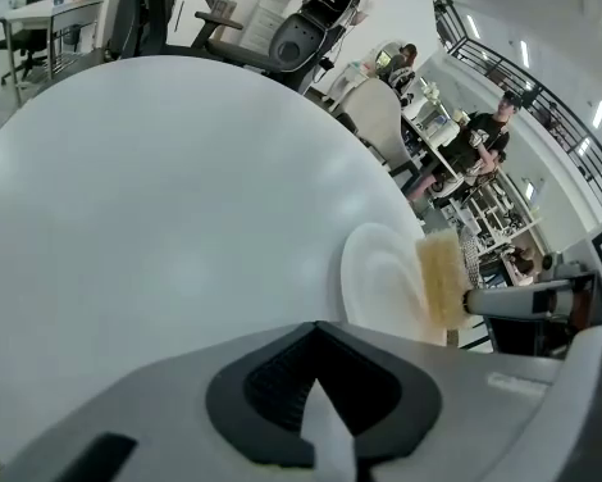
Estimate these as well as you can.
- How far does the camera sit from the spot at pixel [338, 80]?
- Around 229.0 centimeters.
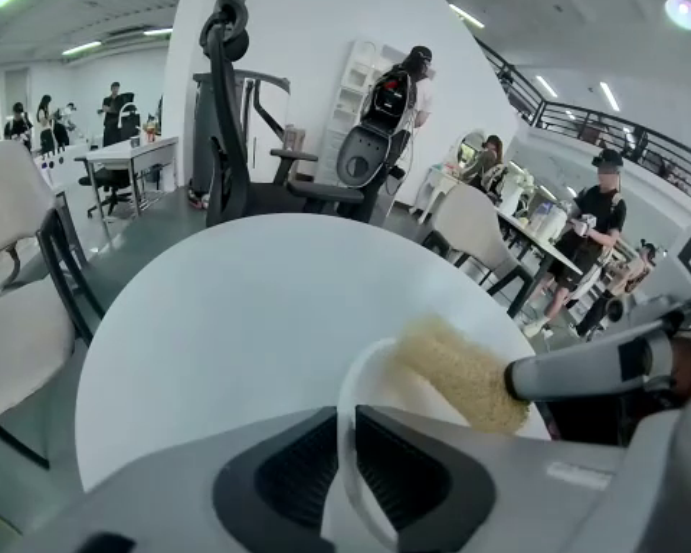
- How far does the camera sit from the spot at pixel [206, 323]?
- Around 15.7 centimeters.
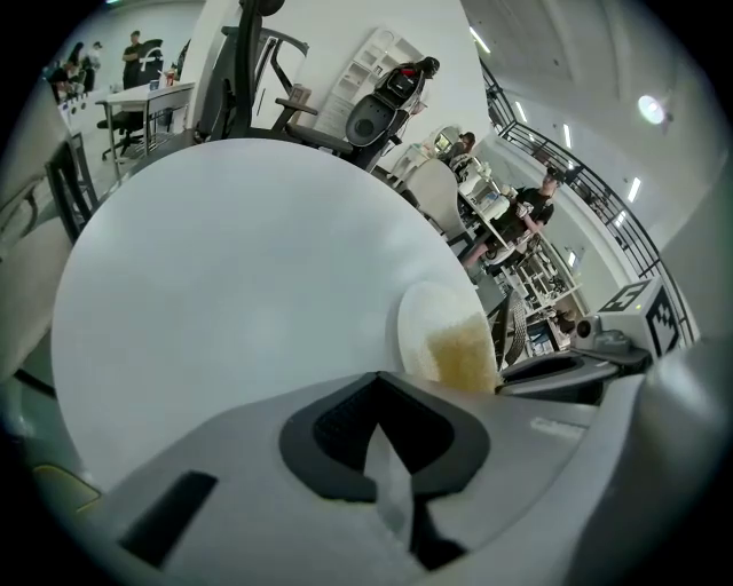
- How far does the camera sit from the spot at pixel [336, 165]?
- Around 25.1 centimeters.
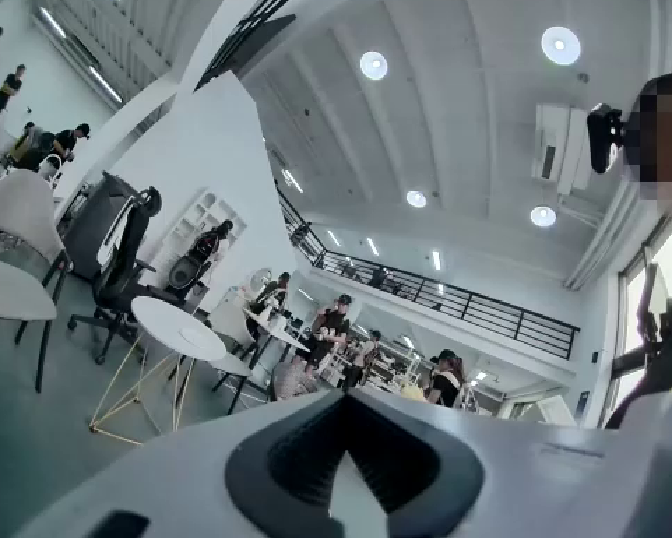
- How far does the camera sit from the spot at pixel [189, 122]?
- Around 254.5 centimeters.
